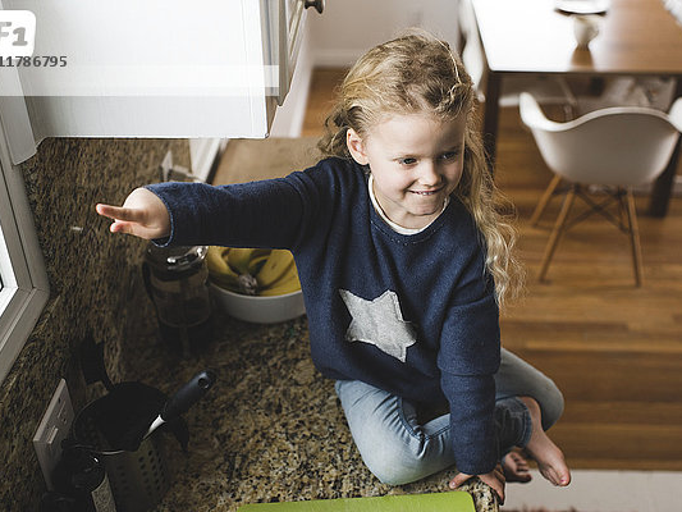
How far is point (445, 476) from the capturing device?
1202mm

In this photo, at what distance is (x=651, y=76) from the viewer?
8.96 ft

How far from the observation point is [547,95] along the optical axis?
3.41 m

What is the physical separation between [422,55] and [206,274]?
584mm

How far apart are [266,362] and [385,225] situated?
0.40 metres

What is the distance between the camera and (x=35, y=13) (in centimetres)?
88

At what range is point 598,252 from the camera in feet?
10.0

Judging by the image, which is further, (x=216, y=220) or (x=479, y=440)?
(x=479, y=440)

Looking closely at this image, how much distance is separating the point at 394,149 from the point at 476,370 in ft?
1.22

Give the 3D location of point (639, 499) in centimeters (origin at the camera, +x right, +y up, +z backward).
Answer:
(81, -66, -208)

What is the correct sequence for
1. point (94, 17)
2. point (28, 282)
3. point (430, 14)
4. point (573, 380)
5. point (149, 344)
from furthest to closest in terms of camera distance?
point (430, 14) > point (573, 380) > point (149, 344) > point (28, 282) > point (94, 17)

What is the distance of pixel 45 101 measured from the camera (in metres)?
0.95

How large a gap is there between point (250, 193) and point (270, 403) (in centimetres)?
43

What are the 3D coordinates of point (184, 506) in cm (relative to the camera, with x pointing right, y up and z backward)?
(-23, -36, -112)

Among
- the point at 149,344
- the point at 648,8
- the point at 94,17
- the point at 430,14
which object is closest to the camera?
the point at 94,17

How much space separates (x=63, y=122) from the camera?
0.96 m

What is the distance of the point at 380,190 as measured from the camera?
1089 millimetres

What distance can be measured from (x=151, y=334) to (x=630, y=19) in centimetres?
262

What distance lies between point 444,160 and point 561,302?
6.27 ft

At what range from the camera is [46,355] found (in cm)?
108

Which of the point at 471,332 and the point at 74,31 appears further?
the point at 471,332

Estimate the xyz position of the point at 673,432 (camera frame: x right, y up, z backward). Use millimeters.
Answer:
(995, -526, -2290)

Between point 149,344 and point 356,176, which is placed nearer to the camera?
point 356,176
